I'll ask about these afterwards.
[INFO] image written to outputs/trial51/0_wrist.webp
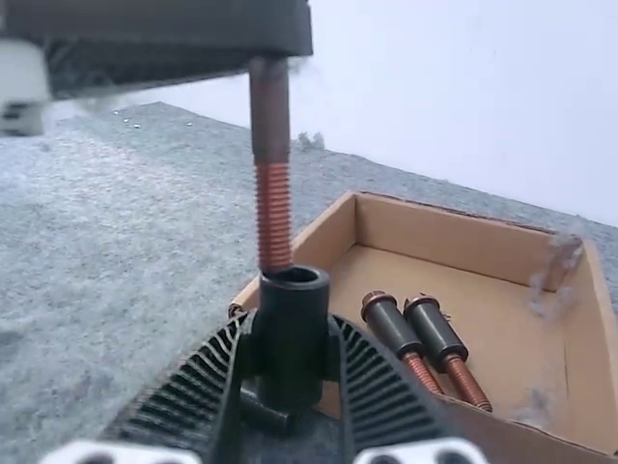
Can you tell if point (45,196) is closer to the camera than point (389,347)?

No.

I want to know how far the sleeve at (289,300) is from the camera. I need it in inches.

4.3 in.

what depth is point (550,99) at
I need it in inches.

16.0 in.

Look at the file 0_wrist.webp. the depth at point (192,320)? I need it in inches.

9.9 in.

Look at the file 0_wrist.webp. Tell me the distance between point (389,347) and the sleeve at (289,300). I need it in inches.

5.0 in.

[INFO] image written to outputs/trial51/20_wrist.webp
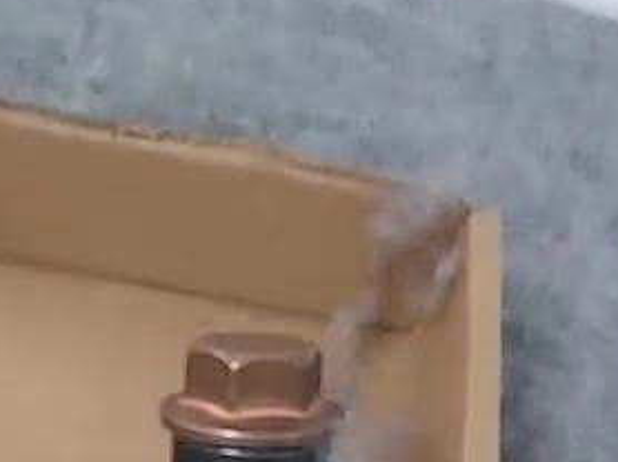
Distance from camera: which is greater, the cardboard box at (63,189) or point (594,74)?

Point (594,74).

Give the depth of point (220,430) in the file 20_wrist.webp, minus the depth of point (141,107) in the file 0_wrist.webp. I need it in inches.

-22.3 in.

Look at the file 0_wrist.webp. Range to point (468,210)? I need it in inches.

16.9 in.

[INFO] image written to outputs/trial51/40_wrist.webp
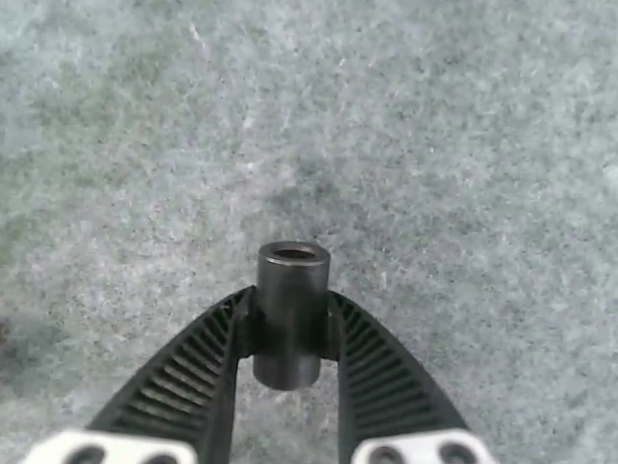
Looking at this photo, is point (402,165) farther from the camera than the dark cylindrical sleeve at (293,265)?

Yes.

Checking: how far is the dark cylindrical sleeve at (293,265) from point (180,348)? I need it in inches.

1.3 in.

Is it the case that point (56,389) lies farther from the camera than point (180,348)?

Yes.

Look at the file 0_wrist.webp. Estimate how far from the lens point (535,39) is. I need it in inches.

15.5 in.

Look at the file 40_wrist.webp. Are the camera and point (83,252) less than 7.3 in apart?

Yes.

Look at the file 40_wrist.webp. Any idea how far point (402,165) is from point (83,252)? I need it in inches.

4.3 in.

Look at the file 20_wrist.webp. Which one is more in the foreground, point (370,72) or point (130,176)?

Point (130,176).

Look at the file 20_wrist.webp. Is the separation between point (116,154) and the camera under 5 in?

No.

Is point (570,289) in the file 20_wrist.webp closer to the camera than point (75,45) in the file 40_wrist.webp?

No.

